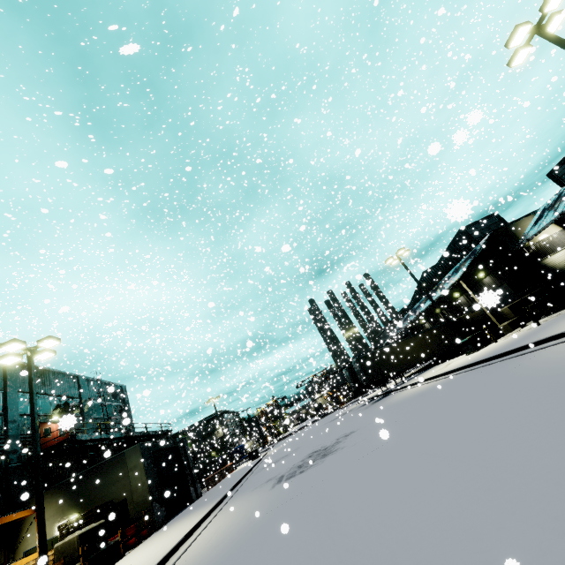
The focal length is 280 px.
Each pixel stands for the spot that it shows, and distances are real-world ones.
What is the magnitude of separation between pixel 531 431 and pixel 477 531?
260 cm

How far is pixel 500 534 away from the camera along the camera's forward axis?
284cm

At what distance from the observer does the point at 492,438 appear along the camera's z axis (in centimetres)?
523

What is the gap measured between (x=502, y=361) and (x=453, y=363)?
962cm

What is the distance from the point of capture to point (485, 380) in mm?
10508

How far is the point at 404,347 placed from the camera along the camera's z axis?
3008 cm

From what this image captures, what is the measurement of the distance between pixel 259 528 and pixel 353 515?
3759 mm

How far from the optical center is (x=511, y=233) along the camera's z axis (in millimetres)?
26219

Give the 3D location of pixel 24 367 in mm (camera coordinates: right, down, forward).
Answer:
(-20923, 6903, 22891)

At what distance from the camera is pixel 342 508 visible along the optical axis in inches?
226

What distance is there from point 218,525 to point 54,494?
47.3 feet

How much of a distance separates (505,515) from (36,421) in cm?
1603

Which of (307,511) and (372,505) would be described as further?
(307,511)

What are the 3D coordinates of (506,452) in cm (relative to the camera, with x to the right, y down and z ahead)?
(350, 266, 442)

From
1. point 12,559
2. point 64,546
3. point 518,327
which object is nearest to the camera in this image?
point 64,546

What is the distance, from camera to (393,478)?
589 cm

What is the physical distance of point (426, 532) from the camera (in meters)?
3.49

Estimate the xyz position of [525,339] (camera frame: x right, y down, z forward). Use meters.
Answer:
(11.53, 2.70, 13.39)

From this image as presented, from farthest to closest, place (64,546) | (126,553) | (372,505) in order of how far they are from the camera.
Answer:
(126,553) > (64,546) > (372,505)

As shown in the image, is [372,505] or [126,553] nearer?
[372,505]

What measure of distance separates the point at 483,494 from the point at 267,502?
8.65m

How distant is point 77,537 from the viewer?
459 inches

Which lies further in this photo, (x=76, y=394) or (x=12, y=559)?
(x=76, y=394)
